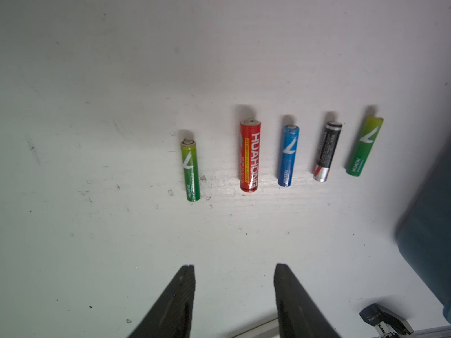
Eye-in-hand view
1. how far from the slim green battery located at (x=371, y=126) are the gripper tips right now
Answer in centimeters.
13 cm from the fingertips.
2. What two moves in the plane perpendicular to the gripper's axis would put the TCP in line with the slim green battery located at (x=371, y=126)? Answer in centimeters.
In the gripper's frame, pointing the fingers straight at the slim green battery located at (x=371, y=126) calls for a shift of 9 cm to the right and 5 cm up.
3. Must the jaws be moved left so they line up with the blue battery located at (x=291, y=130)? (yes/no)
no
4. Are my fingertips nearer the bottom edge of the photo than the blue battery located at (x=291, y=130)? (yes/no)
Yes.
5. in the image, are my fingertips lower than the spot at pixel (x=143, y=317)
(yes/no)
No.
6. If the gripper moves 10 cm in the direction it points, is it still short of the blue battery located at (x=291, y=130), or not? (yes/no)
no
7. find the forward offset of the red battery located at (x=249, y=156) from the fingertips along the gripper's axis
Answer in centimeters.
Around 5 cm forward.
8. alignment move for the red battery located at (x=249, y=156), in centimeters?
About 1 cm to the right and 4 cm up.
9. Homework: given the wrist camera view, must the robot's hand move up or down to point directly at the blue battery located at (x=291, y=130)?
The gripper should go up.
